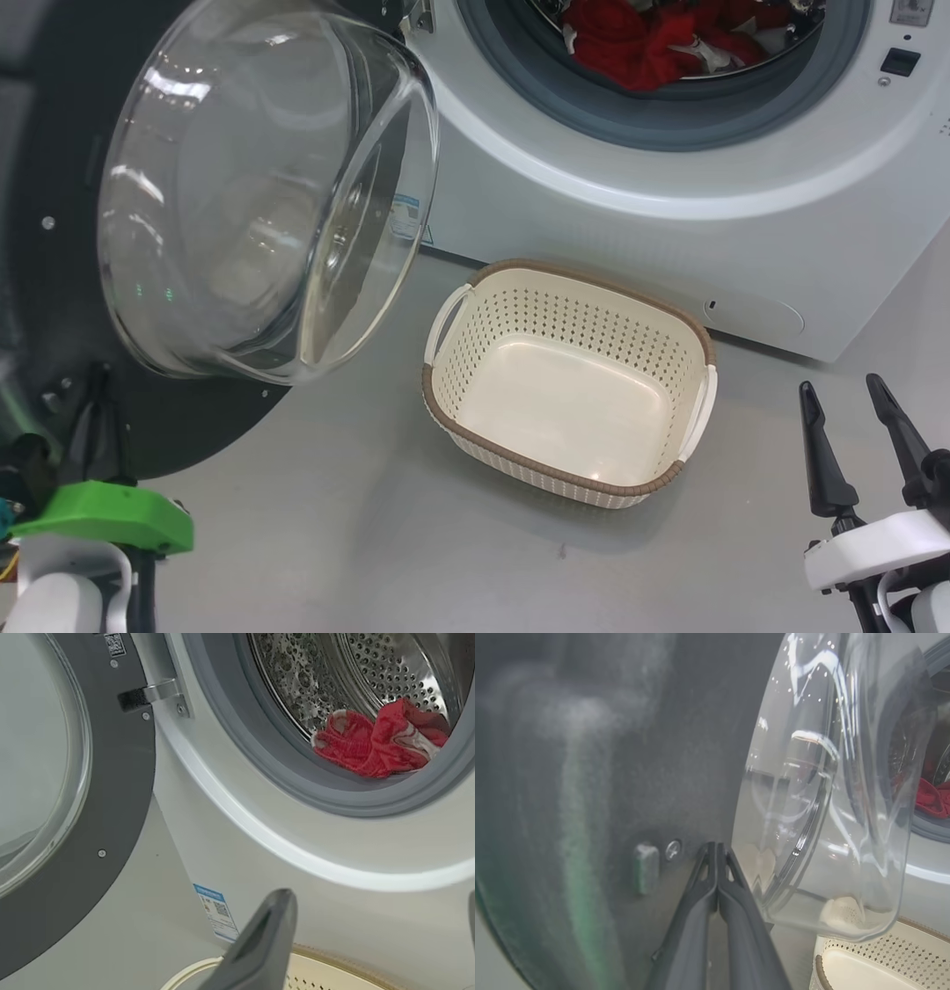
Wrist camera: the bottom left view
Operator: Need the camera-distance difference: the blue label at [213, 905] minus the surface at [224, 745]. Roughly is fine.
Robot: 159mm
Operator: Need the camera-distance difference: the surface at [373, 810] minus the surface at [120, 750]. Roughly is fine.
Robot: -81mm
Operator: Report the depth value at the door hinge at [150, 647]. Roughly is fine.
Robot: 482mm
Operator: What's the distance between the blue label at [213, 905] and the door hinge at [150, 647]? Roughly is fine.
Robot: 344mm
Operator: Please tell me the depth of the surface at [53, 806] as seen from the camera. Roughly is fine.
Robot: 456mm
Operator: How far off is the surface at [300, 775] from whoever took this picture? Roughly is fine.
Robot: 453mm
